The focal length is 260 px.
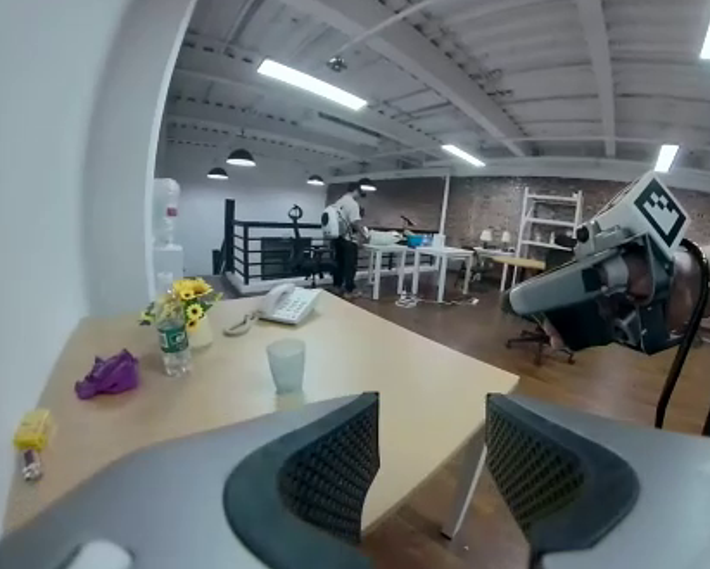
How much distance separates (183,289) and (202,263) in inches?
228.52

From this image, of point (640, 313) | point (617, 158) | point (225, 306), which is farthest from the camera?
point (617, 158)

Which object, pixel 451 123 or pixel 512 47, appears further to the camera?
pixel 451 123

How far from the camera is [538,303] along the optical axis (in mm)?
171

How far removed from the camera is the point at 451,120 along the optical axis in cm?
367.2

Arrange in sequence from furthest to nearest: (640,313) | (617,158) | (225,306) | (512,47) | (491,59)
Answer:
(617,158) > (491,59) > (512,47) > (225,306) > (640,313)

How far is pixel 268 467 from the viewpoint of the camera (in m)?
0.06

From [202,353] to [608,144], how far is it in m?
5.00

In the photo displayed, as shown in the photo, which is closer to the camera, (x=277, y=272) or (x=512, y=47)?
(x=512, y=47)

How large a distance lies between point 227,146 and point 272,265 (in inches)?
139.18

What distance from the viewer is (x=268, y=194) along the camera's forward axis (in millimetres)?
6031

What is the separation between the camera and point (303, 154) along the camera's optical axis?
604.3 cm

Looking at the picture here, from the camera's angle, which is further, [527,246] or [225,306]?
[527,246]

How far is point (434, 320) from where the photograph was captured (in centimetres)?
312.2

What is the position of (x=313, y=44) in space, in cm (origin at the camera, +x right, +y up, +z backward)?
(-62.1, 260.0, -231.9)

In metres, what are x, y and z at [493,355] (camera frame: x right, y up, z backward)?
(1.287, -0.702, -2.205)

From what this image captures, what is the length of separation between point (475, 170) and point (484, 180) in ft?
1.01

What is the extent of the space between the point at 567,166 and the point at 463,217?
2378mm

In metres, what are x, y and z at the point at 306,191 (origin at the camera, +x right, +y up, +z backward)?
(-1.234, 2.250, -6.312)

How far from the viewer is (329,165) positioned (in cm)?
625.2

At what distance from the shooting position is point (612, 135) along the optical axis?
207.7cm

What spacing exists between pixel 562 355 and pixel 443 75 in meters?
3.25

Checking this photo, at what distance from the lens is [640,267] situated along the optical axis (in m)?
0.13
